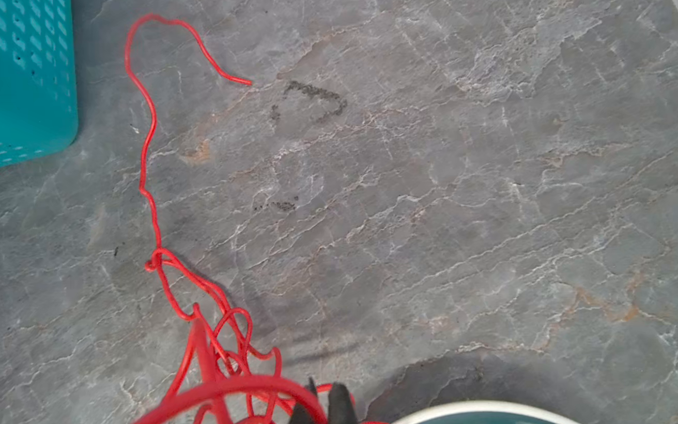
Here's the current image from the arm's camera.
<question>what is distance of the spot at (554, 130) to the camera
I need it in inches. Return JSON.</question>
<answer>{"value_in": 8.4}</answer>
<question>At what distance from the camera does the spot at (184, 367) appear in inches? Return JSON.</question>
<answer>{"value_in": 7.7}</answer>
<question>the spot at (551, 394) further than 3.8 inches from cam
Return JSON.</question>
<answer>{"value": true}</answer>
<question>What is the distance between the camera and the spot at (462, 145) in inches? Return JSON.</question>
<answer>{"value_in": 8.4}</answer>
